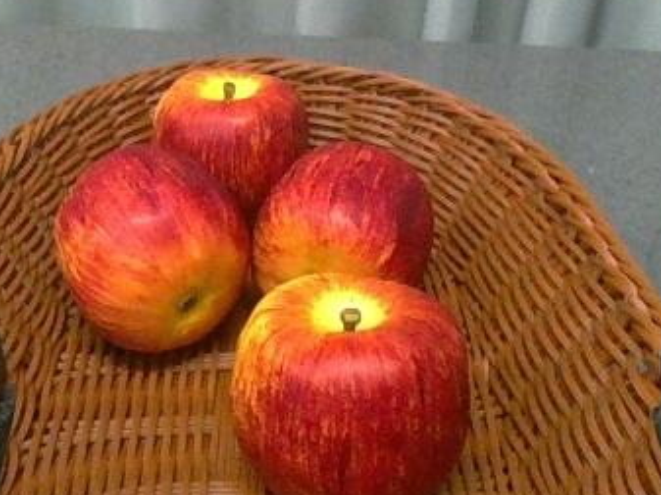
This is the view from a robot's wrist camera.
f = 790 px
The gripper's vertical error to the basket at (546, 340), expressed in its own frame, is 12.0 centimetres down.
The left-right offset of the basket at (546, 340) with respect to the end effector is 9.3 centimetres right.
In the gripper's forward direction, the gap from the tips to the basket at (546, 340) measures 12.7 centimetres.
